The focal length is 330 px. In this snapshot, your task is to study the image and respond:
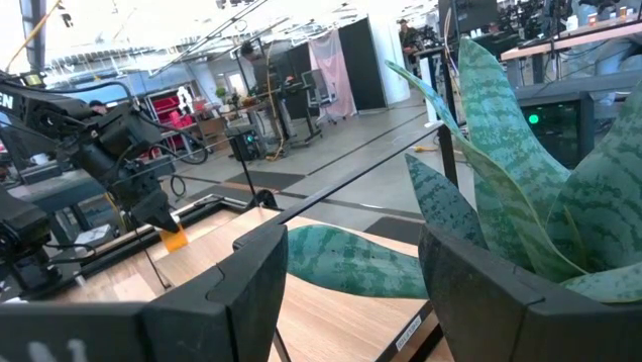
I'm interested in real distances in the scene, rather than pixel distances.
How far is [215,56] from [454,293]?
5.547 metres

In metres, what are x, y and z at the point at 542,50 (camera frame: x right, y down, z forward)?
(1.619, -0.955, 2.320)

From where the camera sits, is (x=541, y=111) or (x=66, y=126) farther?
(x=541, y=111)

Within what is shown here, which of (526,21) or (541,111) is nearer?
(541,111)

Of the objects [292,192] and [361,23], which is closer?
[292,192]

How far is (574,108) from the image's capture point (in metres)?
2.140

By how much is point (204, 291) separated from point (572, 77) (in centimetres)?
345.2

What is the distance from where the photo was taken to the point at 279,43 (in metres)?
5.171

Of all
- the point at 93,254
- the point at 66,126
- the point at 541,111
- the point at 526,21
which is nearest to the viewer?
the point at 66,126

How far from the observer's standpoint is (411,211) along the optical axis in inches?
91.44

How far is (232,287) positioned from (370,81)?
562.8 cm

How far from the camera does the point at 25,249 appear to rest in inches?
22.91

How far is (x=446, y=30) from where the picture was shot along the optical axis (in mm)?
2994

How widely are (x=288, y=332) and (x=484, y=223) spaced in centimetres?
21.7

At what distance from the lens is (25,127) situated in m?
0.512

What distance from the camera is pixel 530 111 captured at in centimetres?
241.0

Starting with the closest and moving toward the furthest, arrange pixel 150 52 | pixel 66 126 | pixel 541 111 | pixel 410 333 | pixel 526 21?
1. pixel 410 333
2. pixel 66 126
3. pixel 541 111
4. pixel 526 21
5. pixel 150 52

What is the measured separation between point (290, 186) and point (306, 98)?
7.310 ft

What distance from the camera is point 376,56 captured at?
5158mm

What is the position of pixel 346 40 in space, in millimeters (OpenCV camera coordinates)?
(436, -2359, 5426)

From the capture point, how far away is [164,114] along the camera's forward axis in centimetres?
476.6

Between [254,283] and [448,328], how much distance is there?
2.05 inches

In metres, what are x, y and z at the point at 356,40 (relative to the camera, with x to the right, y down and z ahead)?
(0.592, -2.301, 5.289)
